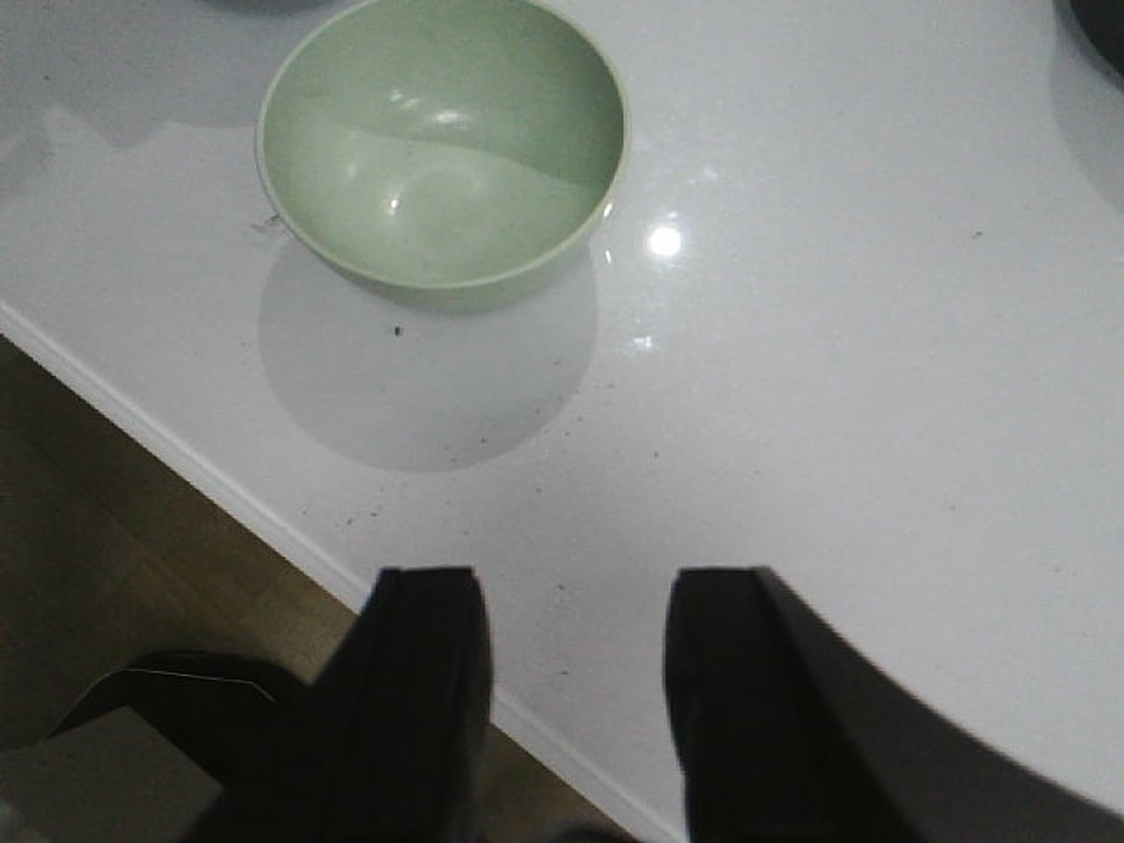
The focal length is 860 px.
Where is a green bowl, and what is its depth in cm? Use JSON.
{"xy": [443, 136], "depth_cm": 37.5}
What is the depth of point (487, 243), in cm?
35.7
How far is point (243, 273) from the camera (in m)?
0.36
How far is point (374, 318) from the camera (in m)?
0.35
